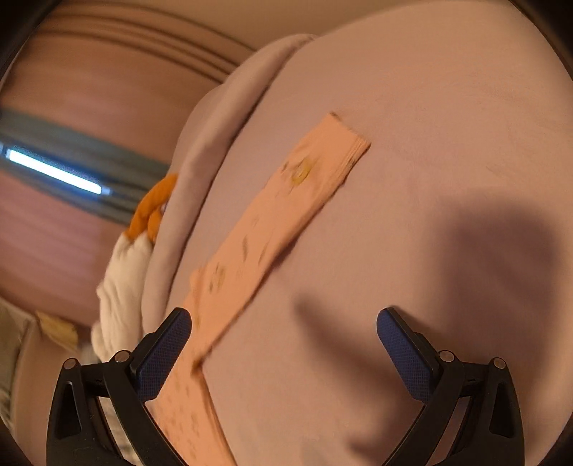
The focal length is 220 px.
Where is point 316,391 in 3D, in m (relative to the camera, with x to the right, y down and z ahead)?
(0.021, 0.103, 0.131)

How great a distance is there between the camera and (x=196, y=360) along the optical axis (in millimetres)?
299

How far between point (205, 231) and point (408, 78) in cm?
42.2

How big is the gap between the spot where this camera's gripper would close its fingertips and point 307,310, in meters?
0.039

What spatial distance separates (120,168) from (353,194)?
4.549 ft

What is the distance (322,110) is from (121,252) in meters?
0.789

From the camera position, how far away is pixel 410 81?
4.81 inches

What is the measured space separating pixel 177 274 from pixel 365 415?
0.587 metres

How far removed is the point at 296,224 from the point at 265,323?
96 millimetres

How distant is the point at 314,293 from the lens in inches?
6.39

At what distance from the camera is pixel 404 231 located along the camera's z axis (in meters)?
0.115

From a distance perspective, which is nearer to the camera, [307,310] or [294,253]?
[307,310]

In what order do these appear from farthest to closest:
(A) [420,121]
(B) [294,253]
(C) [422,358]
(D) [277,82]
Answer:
1. (D) [277,82]
2. (B) [294,253]
3. (A) [420,121]
4. (C) [422,358]

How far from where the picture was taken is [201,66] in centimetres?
90.7

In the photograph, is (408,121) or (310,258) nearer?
(408,121)

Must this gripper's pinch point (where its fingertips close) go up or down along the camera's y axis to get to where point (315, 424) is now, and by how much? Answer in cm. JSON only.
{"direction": "down", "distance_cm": 9.2}

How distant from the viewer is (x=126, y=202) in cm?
107.0

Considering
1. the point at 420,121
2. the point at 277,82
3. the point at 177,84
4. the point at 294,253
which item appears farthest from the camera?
the point at 177,84

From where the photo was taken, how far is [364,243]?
0.449 feet

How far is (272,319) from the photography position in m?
0.192

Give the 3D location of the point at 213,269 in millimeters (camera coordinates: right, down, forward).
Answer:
(-105, 34, 306)

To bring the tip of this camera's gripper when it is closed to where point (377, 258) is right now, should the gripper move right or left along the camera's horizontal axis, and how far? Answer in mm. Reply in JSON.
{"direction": "right", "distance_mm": 55}

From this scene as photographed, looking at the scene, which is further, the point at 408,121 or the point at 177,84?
the point at 177,84

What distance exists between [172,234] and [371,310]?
0.540 m

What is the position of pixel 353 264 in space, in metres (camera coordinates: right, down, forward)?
(0.044, 0.013, 0.140)

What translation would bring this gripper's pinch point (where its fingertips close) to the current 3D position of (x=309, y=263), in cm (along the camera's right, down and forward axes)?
(1.7, -2.2, 4.5)

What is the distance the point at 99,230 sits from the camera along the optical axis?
104.9 cm
